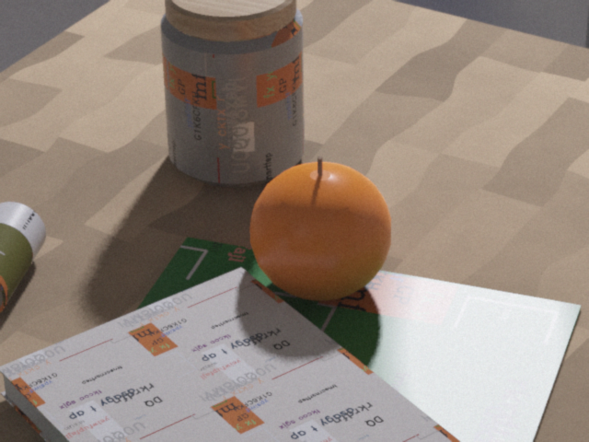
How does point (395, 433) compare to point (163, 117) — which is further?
point (163, 117)

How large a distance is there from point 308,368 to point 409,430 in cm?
6.5

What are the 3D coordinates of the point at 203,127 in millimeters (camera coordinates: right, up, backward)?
(-50, 51, -1027)

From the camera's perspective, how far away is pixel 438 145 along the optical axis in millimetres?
1087

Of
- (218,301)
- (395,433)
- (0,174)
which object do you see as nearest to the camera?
(395,433)

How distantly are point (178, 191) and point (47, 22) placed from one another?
7.470 feet

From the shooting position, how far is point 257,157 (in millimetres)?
1036

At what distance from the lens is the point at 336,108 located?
1.126m

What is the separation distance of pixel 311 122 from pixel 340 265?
0.696 feet

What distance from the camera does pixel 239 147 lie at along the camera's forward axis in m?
1.030

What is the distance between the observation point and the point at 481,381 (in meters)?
0.894

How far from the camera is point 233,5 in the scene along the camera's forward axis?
1.004 meters

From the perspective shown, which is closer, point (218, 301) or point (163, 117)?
point (218, 301)

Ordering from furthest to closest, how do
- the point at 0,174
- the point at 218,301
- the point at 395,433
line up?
the point at 0,174 → the point at 218,301 → the point at 395,433

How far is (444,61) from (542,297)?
0.261 m

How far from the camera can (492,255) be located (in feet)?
3.244

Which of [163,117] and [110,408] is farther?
[163,117]

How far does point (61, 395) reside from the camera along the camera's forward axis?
0.864m

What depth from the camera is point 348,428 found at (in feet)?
2.757

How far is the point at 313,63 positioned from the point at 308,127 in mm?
80

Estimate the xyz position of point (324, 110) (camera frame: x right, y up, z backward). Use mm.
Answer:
(18, 67, -1124)

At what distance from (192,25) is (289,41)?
0.177ft

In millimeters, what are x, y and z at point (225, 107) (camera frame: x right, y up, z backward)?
(-37, 62, -1017)
